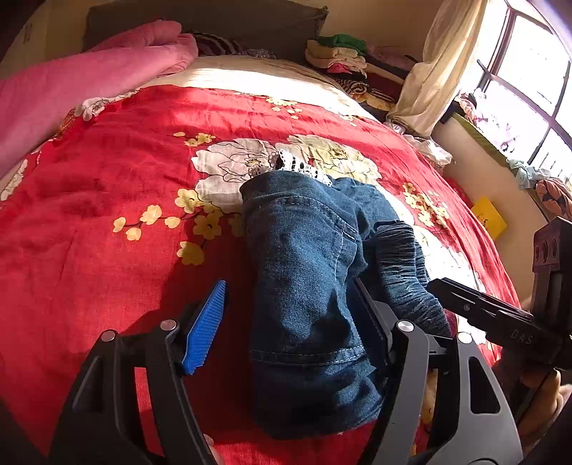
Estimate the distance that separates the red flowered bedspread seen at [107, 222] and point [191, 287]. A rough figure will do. 4 in.
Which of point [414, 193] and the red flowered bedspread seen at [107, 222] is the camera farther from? Point [414, 193].
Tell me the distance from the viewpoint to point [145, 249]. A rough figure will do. 6 in.
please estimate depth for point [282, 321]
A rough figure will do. 4 in.
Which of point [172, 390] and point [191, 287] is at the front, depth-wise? Point [172, 390].
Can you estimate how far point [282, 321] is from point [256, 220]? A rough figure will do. 3 in.
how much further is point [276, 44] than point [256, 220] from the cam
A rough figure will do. 47 in.
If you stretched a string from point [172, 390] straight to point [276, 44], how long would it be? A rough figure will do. 79 in.
